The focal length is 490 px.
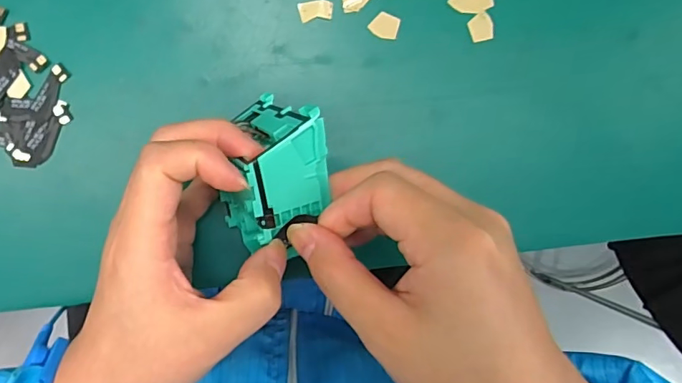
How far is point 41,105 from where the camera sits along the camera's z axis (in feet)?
0.871

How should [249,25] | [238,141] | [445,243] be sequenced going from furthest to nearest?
[249,25], [238,141], [445,243]

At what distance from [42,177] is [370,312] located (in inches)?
8.35

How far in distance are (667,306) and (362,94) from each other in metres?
0.487

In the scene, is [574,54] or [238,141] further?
[574,54]

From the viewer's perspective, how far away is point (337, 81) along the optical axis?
0.292 m

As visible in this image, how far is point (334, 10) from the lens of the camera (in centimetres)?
29.0

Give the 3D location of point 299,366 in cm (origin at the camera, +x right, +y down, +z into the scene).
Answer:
(-2.3, 9.4, 26.3)

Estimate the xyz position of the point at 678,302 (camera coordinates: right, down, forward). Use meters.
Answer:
(0.352, 0.117, 0.577)

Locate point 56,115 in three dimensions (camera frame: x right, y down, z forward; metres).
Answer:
(-0.169, -0.045, 0.267)

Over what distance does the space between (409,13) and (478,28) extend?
0.043 m

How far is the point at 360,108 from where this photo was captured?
296 mm

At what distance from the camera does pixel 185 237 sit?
0.257 metres

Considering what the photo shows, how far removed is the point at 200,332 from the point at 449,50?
21.8 centimetres

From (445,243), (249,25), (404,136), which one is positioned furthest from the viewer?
(404,136)

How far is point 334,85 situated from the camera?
292 mm

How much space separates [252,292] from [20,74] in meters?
0.197

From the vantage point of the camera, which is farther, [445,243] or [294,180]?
[294,180]

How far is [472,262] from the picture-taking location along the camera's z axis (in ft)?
0.606

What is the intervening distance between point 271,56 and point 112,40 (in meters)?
0.095

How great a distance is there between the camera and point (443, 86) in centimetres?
30.8

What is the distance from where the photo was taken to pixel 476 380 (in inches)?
7.46
